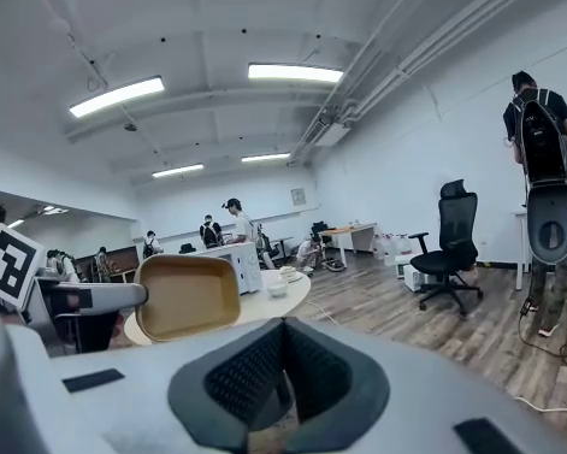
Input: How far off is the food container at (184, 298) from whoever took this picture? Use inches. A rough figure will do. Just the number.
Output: 9
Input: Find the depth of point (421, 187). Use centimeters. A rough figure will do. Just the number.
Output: 240
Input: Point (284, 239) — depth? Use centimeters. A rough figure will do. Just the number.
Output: 532
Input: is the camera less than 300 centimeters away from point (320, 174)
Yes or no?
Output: No.
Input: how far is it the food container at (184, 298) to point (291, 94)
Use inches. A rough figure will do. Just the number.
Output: 150
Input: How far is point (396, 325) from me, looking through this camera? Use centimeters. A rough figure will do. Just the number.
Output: 129
